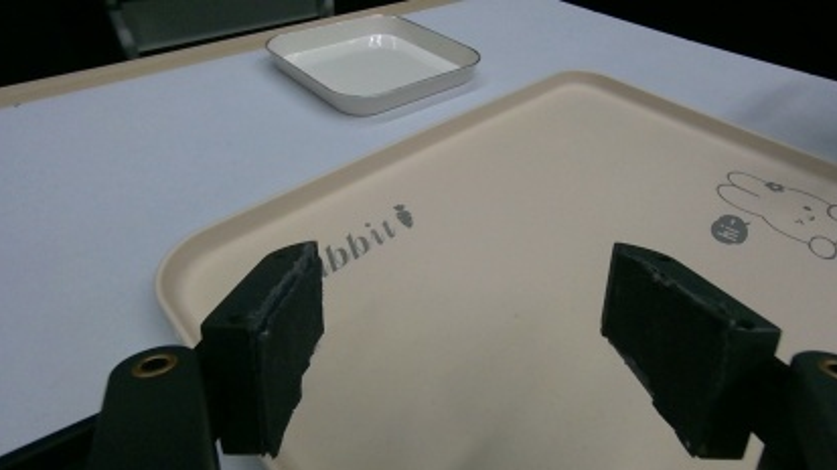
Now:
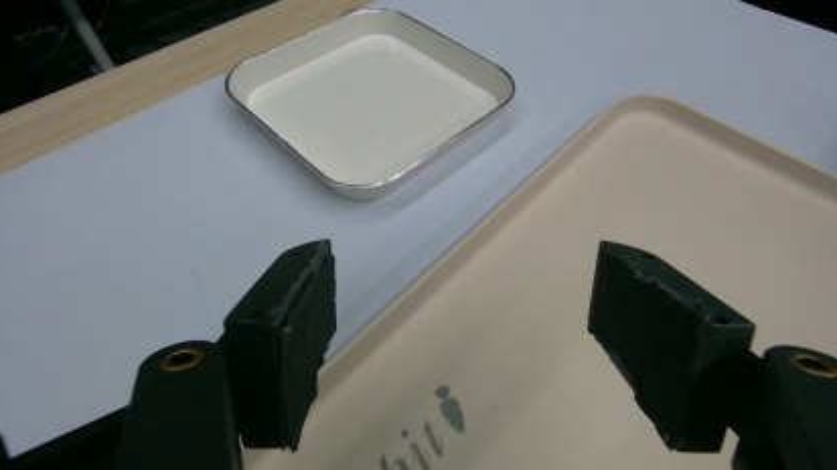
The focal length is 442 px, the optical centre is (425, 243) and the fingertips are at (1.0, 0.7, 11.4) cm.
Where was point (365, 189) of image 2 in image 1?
[359, 102]
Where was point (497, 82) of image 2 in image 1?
[467, 57]
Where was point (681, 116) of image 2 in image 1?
[612, 87]
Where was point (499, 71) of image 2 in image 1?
[470, 51]
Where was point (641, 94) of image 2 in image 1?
[578, 70]
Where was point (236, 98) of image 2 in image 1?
[274, 52]
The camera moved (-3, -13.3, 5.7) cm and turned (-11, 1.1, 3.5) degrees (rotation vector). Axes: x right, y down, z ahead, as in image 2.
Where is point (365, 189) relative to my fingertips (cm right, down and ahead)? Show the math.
Same point in image 1: (359, 102)
Lens distortion: small
With the camera's turn undone = (359, 102) rotated by (11, -1.1, -3.5) degrees = (332, 6)
Disparity in y = 6 - 189 = -183 px
Pixels from centre = 6 - 243 = -237 px
Depth = (focal length · move down - pixels from centre · move ahead) / disparity = (442 · (-13.3) - (-237) · 5.7) / (-183) = (-5878.6 - (-1350.9)) / (-183) = -4527.7 / (-183) = 24.7 cm
Right of the camera = (x - centre x) · depth / focal length = (365 - 425) · 24.7 / 442 = -3.4 cm
Down from the camera = (y - centre y) · depth / focal length = (189 - 243) · 24.7 / 442 = -3.0 cm
From the fingertips = (right, down, depth) - fingertips = (-3.4, -3.0, 24.7) - (1.0, 0.7, 11.4) = (-4.4, -3.7, 13.3) cm
Between the fingers? no
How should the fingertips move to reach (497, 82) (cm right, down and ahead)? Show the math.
Same point in image 1: (467, 57)
Lens distortion: small
With the camera's turn undone = (467, 57) rotated by (11, -1.1, -3.5) degrees = (447, -55)
Disparity in y = -55 - 82 = -137 px
Pixels from centre = -55 - 243 = -298 px
Depth = (focal length · move down - pixels from centre · move ahead) / disparity = (442 · (-13.3) - (-298) · 5.7) / (-137) = (-5878.6 - (-1698.6)) / (-137) = -4180 / (-137) = 30.5 cm
Right of the camera = (x - centre x) · depth / focal length = (497 - 425) · 30.5 / 442 = 5.0 cm
Down from the camera = (y - centre y) · depth / focal length = (82 - 243) · 30.5 / 442 = -11.1 cm
From the fingertips = (right, down, depth) - fingertips = (5.0, -11.1, 30.5) - (1.0, 0.7, 11.4) = (4.0, -11.8, 19.1) cm
Between the fingers? no
